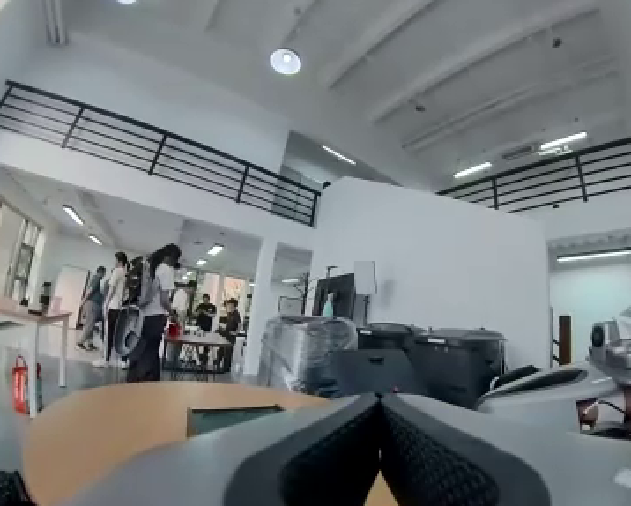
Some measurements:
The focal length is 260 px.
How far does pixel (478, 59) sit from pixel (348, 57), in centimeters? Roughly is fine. About 252 cm, straight-line.
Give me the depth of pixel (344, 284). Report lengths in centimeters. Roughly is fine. 335 cm, roughly.
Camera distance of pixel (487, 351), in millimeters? Close to 1308 mm.
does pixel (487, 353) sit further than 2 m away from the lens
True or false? false
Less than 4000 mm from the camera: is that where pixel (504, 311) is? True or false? true
